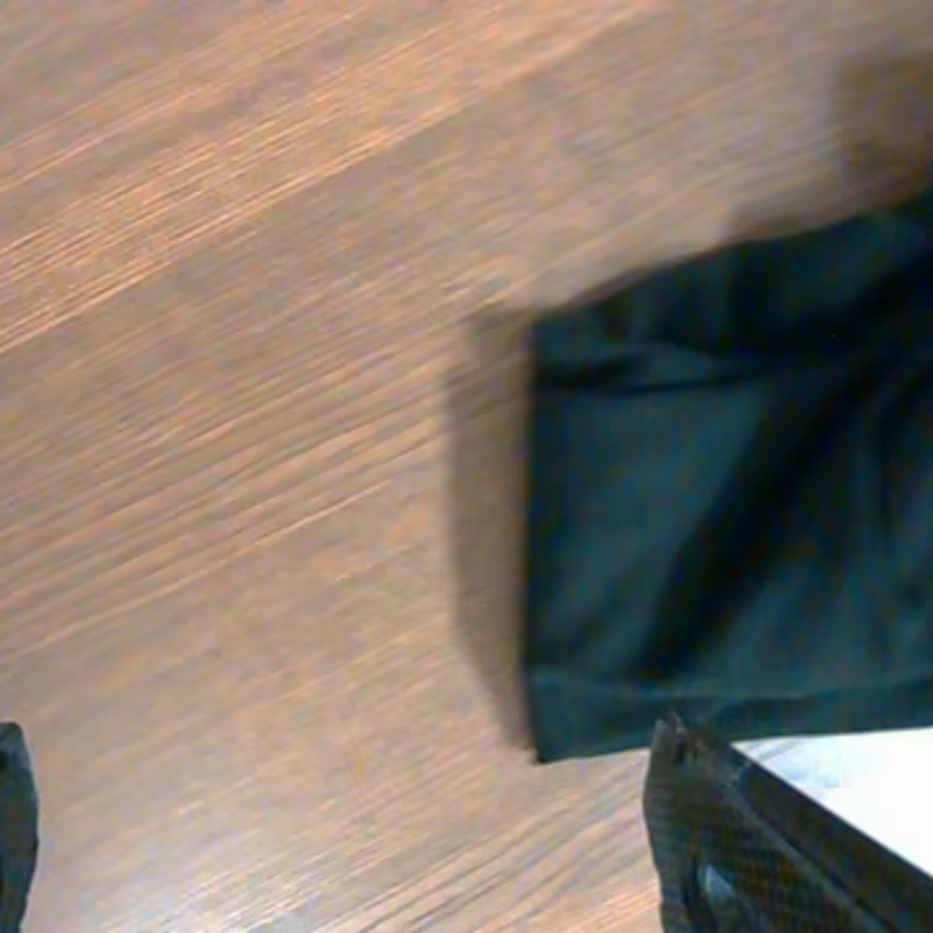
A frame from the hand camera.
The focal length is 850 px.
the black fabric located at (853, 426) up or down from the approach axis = down
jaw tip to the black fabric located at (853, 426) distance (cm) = 25.9
